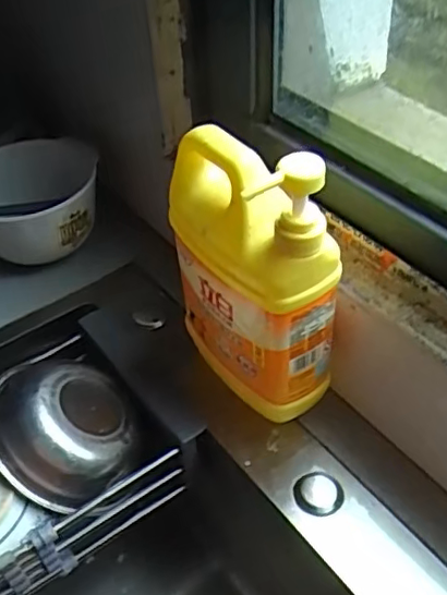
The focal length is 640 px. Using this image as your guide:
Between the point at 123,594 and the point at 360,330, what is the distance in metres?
0.377

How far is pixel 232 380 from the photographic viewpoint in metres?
0.550

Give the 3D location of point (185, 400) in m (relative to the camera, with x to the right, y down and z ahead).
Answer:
(-0.035, 0.096, 0.589)

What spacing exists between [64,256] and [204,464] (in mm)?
278

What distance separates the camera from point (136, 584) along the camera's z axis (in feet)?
2.191

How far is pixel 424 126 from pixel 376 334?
0.745ft

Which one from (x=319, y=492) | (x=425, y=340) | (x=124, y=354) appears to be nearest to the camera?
(x=425, y=340)

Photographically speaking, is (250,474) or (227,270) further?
(250,474)

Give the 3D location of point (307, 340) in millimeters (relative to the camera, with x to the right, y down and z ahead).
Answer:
(62, 32, 475)

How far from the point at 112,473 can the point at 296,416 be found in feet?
0.546

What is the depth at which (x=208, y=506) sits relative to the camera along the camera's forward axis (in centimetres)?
89.0

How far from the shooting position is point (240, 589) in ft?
2.552

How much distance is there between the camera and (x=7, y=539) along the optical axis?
0.511 m

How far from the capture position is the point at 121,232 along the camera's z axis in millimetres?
718

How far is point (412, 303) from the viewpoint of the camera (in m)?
0.463

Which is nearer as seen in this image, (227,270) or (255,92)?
(227,270)

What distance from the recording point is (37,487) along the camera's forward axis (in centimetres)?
52.9

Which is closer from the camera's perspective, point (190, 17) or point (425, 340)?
point (425, 340)

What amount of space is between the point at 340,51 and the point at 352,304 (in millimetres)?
312

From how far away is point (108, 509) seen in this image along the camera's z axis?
544 millimetres

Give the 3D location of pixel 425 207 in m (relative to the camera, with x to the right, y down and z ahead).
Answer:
(0.137, -0.060, 0.449)

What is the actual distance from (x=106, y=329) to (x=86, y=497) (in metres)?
0.177

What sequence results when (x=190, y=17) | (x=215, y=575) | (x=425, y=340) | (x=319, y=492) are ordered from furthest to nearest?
1. (x=215, y=575)
2. (x=190, y=17)
3. (x=319, y=492)
4. (x=425, y=340)
